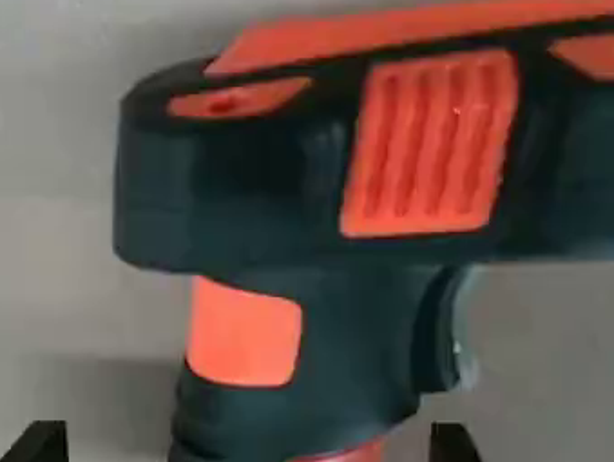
### Please tell me whether point [133, 363] or the scanner near [431, 142] is farther from the camera. Answer in a sentence.
Between point [133, 363] and the scanner near [431, 142], the object deeper in the scene is point [133, 363].

### Distance, the scanner near [431, 142] to point [285, 274]? Answer in a sentence.
The distance from the scanner near [431, 142] to point [285, 274] is 33 mm.

### Does point [506, 64] sit beyond the 240 mm mark from the camera?
no

### distance from point [529, 205] to point [149, 241]? Answer in a sentence.
A straight line from point [529, 205] to point [149, 241] would be 56 mm long.

### What's the depth to point [285, 274]? Answer in a sentence.
In camera coordinates, point [285, 274] has a depth of 113 mm.

### How far away does point [591, 229] sit from the point where this was shot? Answer in a sentence.
The depth of point [591, 229] is 96 mm.

